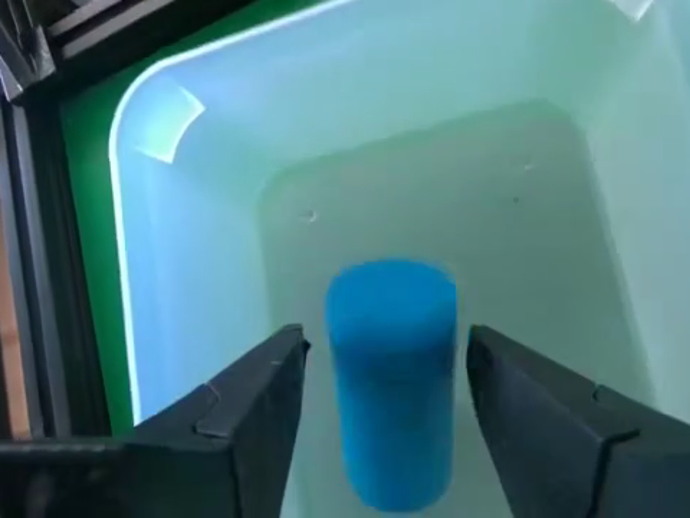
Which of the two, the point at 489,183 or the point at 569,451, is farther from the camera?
the point at 489,183

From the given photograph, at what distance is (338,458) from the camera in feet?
0.506

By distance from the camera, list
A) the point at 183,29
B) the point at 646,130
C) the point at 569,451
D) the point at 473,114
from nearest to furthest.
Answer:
the point at 569,451 → the point at 646,130 → the point at 473,114 → the point at 183,29

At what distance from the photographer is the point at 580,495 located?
63 mm

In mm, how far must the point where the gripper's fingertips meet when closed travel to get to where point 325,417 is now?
61

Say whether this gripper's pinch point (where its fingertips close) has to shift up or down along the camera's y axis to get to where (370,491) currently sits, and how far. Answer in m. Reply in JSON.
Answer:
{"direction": "down", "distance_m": 0.036}

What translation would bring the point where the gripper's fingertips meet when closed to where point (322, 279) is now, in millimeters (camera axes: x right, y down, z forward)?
(-18, -13, 54)

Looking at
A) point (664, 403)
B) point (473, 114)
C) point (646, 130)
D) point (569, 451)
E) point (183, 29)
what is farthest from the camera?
point (183, 29)

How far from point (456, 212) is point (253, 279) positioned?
7.2 centimetres

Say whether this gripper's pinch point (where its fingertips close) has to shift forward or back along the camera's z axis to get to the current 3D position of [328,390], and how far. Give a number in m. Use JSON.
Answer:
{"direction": "forward", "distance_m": 0.049}

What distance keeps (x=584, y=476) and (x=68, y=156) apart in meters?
0.224

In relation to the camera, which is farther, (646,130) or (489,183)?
(489,183)

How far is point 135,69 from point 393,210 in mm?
133

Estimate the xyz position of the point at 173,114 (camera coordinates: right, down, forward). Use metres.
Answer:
(-0.046, -0.038, 0.124)

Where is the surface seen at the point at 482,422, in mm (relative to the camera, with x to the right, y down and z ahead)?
(28, 34, 96)

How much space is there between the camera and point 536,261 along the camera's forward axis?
0.471ft

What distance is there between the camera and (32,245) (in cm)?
18.4

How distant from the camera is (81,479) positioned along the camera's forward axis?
0.035 m

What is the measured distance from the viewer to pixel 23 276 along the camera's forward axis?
0.601 feet

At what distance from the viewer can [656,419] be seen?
6.3cm

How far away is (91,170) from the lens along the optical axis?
0.657ft

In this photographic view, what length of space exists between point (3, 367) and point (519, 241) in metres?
0.218

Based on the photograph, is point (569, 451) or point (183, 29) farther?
point (183, 29)

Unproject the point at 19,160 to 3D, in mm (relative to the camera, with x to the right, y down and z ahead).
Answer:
(-134, -41, 191)

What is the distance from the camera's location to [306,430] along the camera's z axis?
15.8 cm

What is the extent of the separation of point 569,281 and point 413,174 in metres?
0.060
